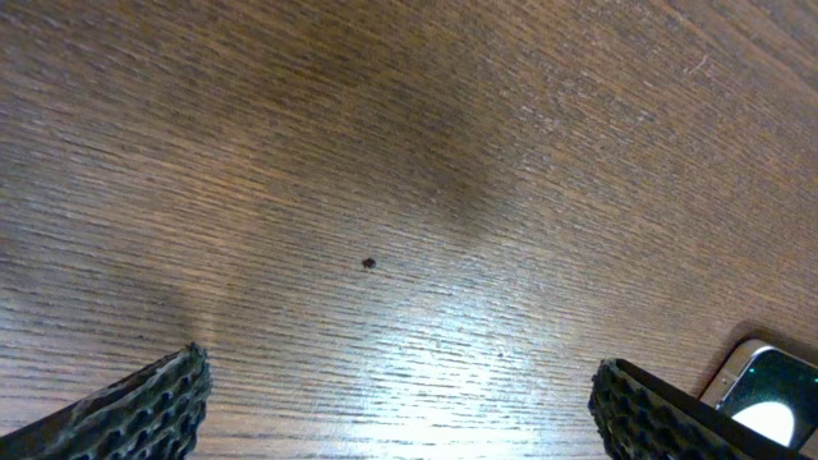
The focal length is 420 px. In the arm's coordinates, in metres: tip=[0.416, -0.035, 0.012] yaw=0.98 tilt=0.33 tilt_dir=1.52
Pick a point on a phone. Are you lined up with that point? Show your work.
Phone: at (762, 389)
Spot straight below the gripper: (383, 328)
Error right in the image ≈ 0.158 m
Error up in the image ≈ -0.048 m
Image right, in the arm's axes = (cos(yaw), sin(yaw)) = (cos(0.98), sin(0.98)) = (0.557, 0.830)
Image up, in the arm's axes = (-sin(yaw), cos(yaw)) = (-0.830, 0.557)
Move = error right × image right + error up × image up = 0.158 × (0.557, 0.830) + (-0.048) × (-0.830, 0.557) = (0.128, 0.104) m
Goal = tip + move = (0.416, -0.035) + (0.128, 0.104) = (0.544, 0.069) m
Length of the move = √(0.128² + 0.104²) = 0.165 m
Lined up (within 0.02 m)? 0.165 ≥ 0.02, so no
